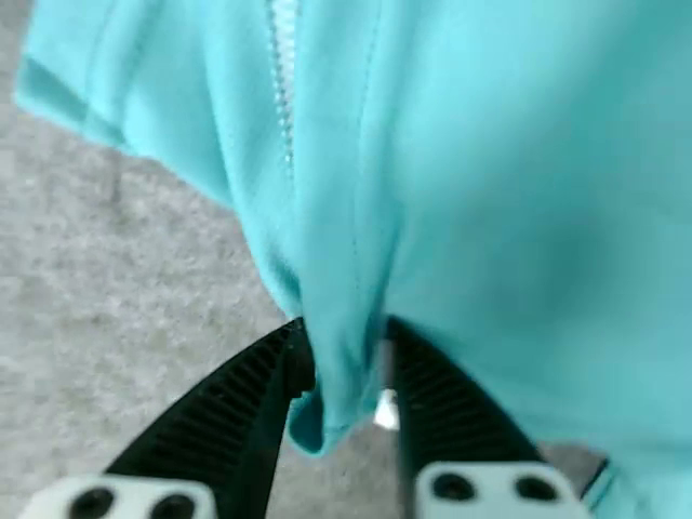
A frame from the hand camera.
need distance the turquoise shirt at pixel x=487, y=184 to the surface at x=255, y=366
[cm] roughly 6.8 centimeters
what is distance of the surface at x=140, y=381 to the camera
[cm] It's roughly 15.7 centimeters from the lens.
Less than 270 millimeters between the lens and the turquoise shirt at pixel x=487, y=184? yes
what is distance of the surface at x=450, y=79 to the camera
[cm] 10.6 centimeters from the camera.
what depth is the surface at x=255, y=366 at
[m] I'd say 0.109 meters.
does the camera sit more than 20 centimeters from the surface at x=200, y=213 no
